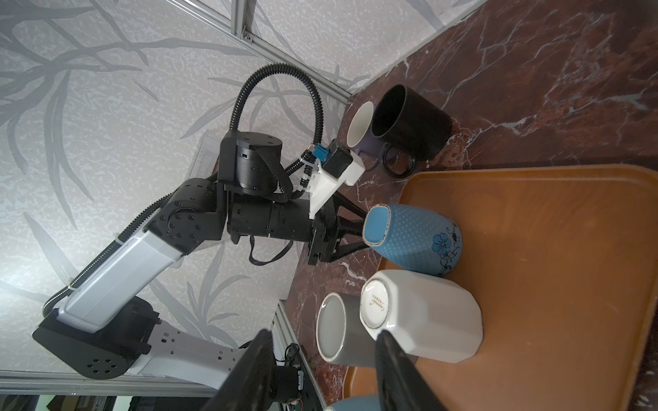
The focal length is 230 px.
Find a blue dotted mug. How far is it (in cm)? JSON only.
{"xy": [414, 236], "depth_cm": 26.4}
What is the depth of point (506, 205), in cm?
25.6
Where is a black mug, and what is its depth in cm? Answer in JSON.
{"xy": [412, 126], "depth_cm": 33.9}
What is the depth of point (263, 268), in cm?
80.7
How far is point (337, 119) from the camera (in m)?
0.854
